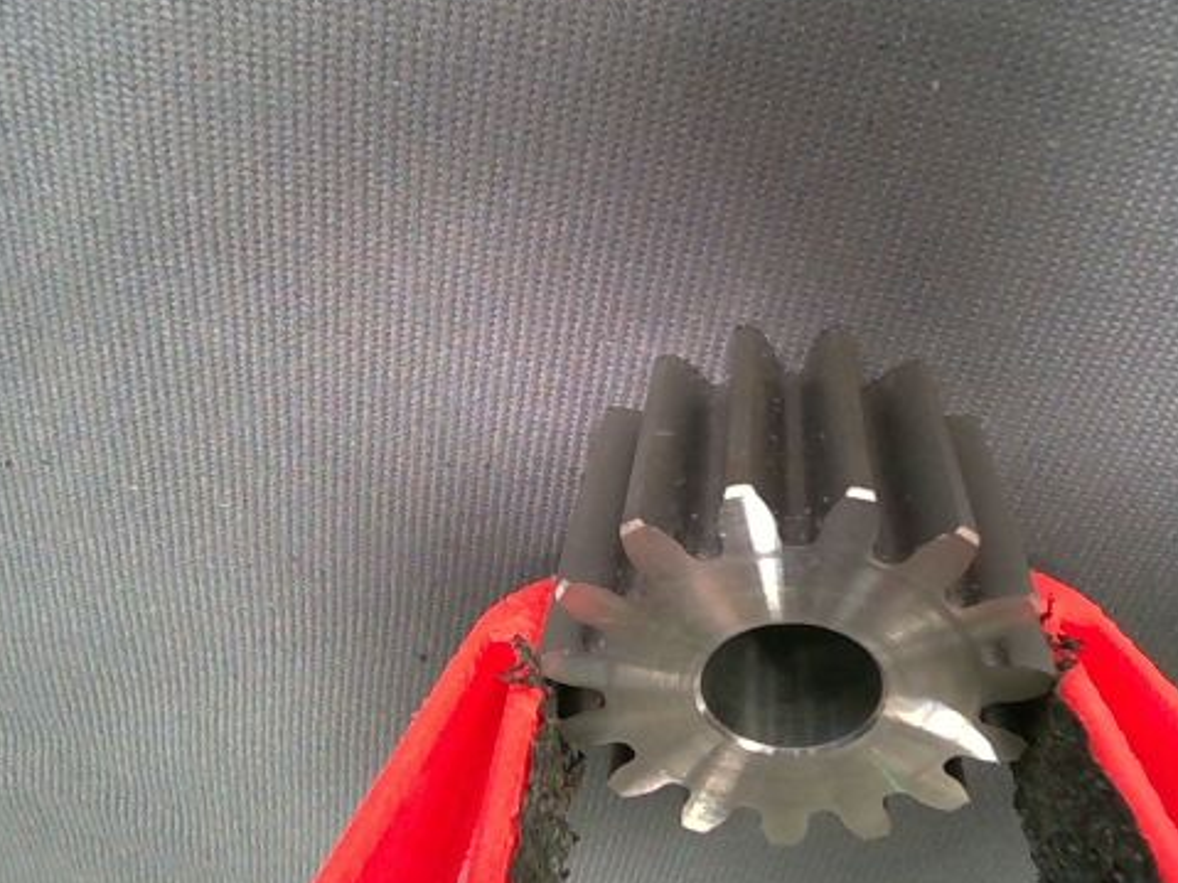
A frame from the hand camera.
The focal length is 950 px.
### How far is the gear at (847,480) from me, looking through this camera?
approximately 6.9 centimeters

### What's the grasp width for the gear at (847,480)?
approximately 4.0 centimeters

